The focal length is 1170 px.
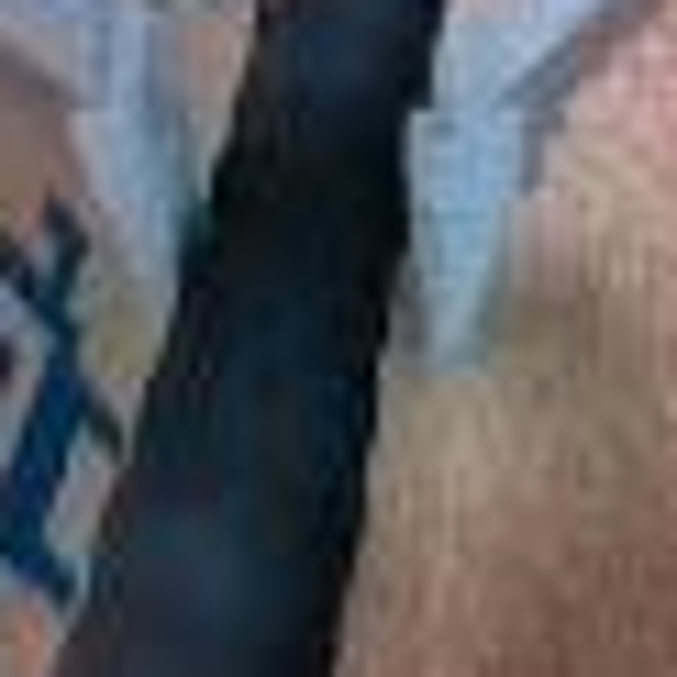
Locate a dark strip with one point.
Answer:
[260, 460]

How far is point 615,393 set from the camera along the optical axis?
322mm

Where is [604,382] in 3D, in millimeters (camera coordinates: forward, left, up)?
(325, -74, -12)

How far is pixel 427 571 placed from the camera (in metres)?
0.31

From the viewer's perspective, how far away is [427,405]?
1.097ft

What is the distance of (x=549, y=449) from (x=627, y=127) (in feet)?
0.37

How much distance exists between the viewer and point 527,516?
1.018ft

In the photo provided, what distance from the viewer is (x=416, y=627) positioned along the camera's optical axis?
302 millimetres

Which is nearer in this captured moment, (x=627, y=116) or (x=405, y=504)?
(x=405, y=504)

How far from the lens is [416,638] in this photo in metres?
0.30

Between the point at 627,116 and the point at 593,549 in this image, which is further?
the point at 627,116

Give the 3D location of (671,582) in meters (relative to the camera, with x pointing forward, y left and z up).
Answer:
(0.293, -0.083, -0.061)

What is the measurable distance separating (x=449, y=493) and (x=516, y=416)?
2.9 centimetres

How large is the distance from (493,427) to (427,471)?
22mm

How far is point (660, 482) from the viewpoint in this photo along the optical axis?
307mm

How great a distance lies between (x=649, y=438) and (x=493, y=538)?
0.05 metres

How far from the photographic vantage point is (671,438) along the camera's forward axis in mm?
312
